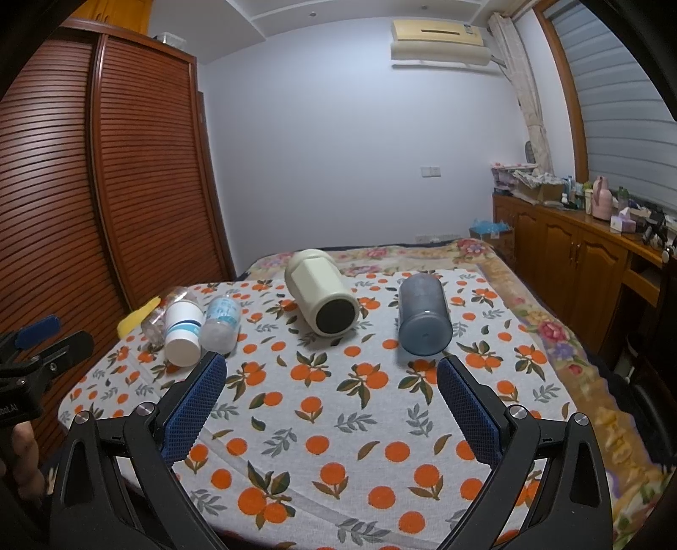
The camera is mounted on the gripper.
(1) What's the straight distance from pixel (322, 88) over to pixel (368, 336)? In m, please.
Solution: 2.262 m.
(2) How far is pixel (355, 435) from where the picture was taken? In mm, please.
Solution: 203 mm.
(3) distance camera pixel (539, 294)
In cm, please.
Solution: 132.6 cm.
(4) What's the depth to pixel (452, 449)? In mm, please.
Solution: 167 mm.
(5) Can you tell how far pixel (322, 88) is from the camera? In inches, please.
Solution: 70.6 in.
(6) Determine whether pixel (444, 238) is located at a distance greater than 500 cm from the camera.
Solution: No.
